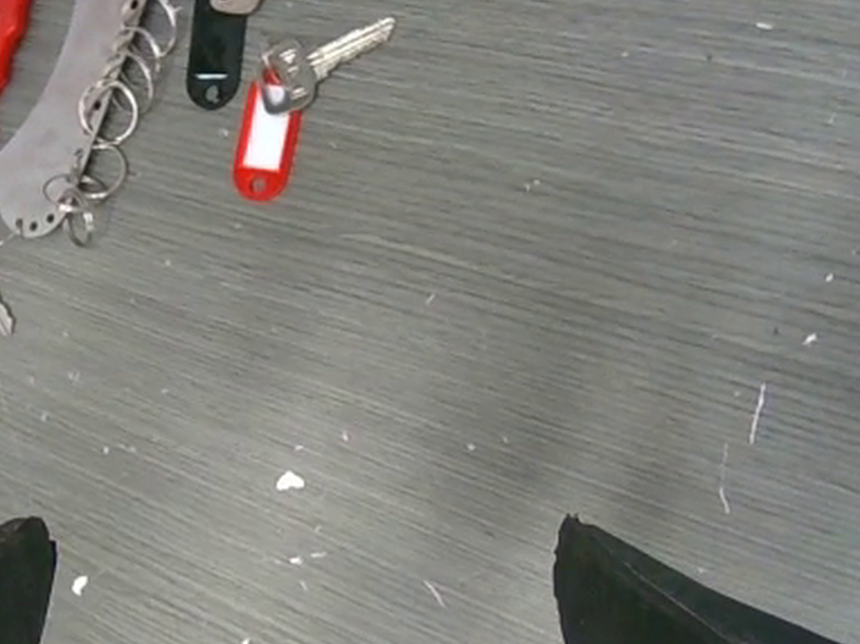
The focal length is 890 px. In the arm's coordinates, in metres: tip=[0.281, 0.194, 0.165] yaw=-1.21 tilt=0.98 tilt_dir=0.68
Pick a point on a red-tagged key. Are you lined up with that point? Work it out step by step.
Red-tagged key: at (266, 133)
Where the gripper would land if lowered vertically: (504, 505)
Offset right in the image ≈ -0.082 m
Offset up in the image ≈ 0.132 m
Image right, in the arm's axes = (cos(yaw), sin(yaw)) = (cos(-1.21), sin(-1.21)) = (0.353, -0.936)
Image up, in the arm's axes = (-sin(yaw), cos(yaw)) = (0.936, 0.353)
Move = offset right * image right + offset up * image up = -0.082 * (0.353, -0.936) + 0.132 * (0.936, 0.353) = (0.095, 0.123) m
Goal = tip + move = (0.281, 0.194) + (0.095, 0.123) = (0.376, 0.317) m
Distance to move = sqrt(0.095^2 + 0.123^2) = 0.155 m
Lined up (within 0.02 m)? 0.155 >= 0.02, so no
